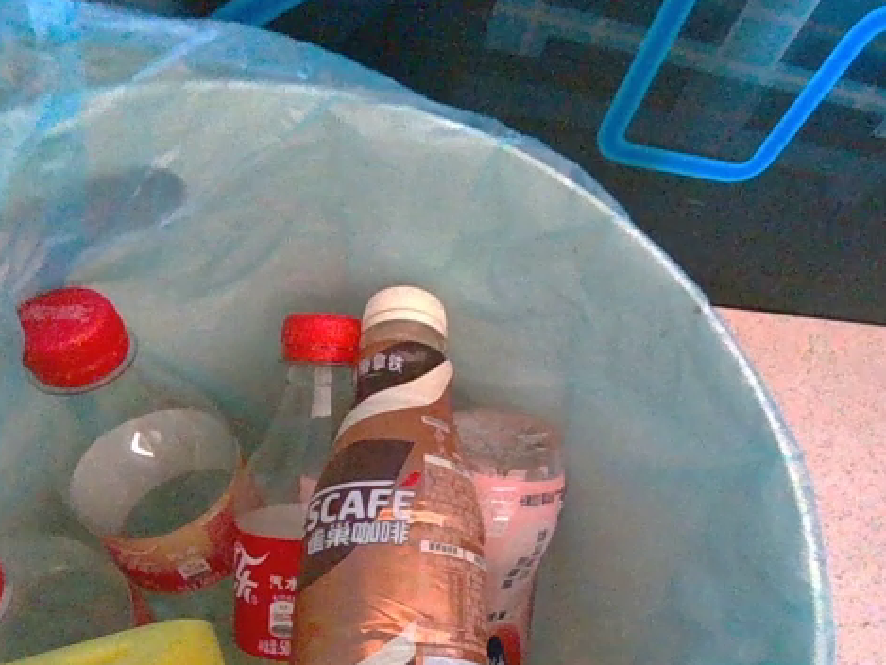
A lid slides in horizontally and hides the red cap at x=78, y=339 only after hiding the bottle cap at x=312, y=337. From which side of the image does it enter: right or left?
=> right
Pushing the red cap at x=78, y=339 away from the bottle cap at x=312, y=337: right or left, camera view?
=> left
